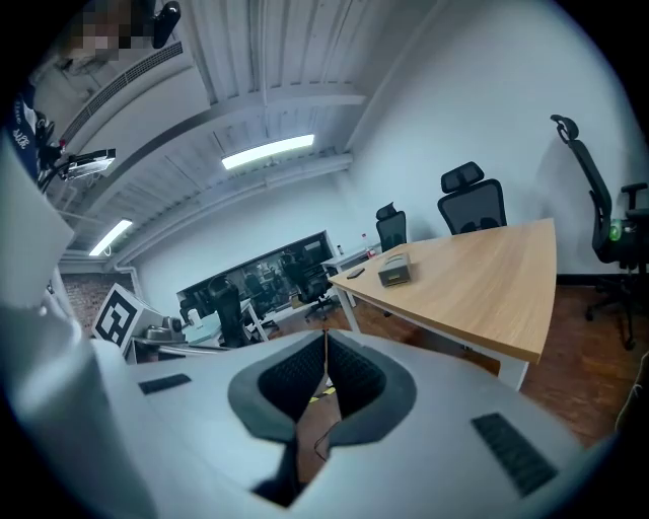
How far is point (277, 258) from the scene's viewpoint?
10.470ft

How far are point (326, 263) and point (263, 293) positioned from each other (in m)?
1.545

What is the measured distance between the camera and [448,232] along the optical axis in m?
1.572

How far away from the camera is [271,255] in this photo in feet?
10.367

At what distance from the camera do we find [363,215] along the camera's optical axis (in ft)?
10.285

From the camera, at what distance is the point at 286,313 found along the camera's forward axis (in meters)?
3.129

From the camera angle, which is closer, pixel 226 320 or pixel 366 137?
pixel 226 320

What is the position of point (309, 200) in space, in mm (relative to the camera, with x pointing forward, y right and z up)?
(3214, -314, 1236)

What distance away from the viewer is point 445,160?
4.062ft

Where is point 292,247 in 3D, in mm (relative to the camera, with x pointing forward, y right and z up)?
(3244, -681, 193)

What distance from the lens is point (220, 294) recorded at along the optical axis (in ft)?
3.670

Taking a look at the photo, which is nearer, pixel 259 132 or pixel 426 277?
pixel 426 277

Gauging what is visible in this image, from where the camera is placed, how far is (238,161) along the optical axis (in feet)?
5.224

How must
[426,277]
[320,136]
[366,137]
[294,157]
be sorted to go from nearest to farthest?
[426,277] → [366,137] → [320,136] → [294,157]

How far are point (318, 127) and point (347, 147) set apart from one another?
26.15 inches

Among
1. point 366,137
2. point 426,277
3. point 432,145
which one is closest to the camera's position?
point 426,277

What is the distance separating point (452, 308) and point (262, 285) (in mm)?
3332

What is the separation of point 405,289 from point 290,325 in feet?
8.123

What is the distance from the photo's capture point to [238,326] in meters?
1.279

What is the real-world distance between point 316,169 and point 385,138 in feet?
4.342

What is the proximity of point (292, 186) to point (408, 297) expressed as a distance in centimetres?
331.5

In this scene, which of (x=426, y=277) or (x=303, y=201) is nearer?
(x=426, y=277)

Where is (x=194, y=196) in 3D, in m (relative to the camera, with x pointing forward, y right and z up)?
(2.518, -2.728, 1.275)
